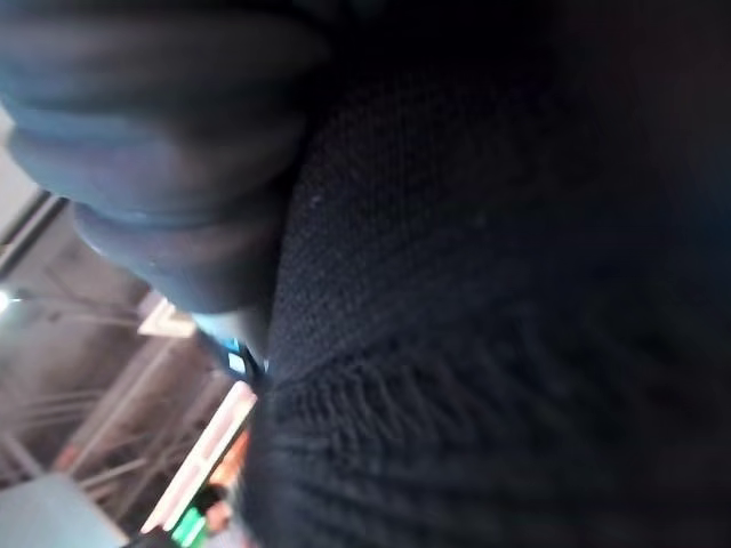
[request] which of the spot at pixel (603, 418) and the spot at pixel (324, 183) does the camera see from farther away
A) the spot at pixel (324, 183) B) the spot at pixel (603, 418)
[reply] A) the spot at pixel (324, 183)
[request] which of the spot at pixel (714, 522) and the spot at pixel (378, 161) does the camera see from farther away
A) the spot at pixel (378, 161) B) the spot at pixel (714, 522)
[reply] A) the spot at pixel (378, 161)
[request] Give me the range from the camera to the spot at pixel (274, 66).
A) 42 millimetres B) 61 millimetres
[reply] B) 61 millimetres
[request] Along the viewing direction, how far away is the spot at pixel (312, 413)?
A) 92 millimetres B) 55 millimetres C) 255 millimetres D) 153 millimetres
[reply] B) 55 millimetres
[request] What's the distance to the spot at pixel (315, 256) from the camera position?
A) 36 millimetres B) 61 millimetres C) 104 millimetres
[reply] B) 61 millimetres
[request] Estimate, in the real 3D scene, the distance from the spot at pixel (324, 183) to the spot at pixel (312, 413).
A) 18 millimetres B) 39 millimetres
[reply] B) 39 millimetres
